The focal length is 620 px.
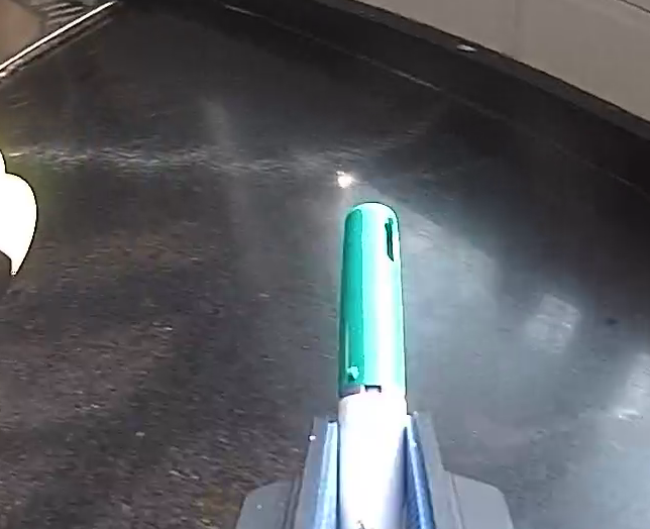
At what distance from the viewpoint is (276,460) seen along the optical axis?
282mm

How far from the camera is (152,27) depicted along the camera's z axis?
57.7 centimetres

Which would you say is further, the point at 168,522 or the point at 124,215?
the point at 124,215

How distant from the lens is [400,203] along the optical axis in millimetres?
381

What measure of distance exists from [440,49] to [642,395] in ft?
0.920

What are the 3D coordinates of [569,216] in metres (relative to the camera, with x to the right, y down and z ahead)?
(0.151, -0.030, 0.361)

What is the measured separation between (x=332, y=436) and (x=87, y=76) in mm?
518

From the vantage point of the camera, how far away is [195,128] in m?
0.454

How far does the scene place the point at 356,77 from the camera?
47.6 centimetres

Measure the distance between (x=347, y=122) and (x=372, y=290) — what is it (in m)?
0.322

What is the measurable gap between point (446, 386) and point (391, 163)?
16.8cm

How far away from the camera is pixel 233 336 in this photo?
33.0 centimetres

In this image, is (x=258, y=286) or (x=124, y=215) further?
(x=124, y=215)

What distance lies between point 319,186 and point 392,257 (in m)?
0.261

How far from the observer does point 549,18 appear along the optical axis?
0.362 metres

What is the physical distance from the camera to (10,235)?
158 mm

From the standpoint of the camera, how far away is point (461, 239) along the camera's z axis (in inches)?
14.10

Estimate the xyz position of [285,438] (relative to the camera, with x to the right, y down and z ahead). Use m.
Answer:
(-0.020, 0.083, 0.289)

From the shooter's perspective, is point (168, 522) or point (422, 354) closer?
point (168, 522)

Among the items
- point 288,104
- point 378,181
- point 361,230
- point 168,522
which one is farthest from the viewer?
point 288,104

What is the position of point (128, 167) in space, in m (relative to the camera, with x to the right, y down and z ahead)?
(-0.144, -0.071, 0.433)

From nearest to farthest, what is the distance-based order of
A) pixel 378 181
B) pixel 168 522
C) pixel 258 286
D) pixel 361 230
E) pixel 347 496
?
pixel 347 496
pixel 361 230
pixel 168 522
pixel 258 286
pixel 378 181

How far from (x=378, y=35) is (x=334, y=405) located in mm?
304
